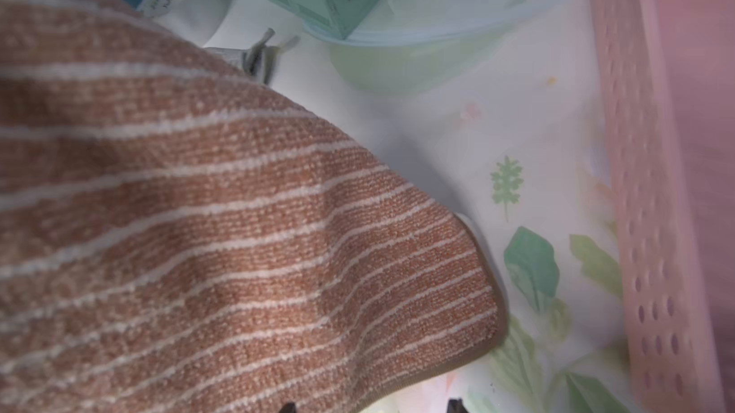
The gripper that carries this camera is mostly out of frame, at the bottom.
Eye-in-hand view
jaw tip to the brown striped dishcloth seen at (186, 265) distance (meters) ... 0.08
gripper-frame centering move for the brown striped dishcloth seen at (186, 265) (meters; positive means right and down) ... (-0.06, -0.03)
